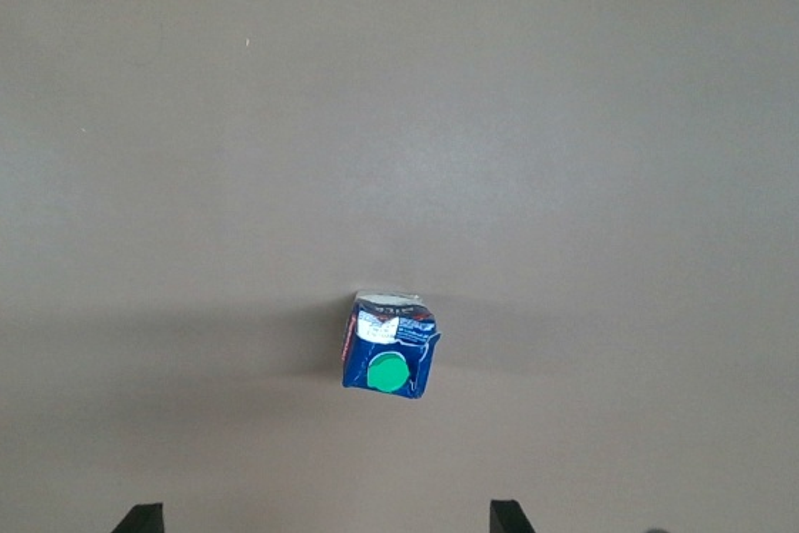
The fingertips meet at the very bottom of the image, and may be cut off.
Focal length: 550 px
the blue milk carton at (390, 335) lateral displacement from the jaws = 3.6 centimeters right
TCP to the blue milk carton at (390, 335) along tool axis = 29.4 centimeters
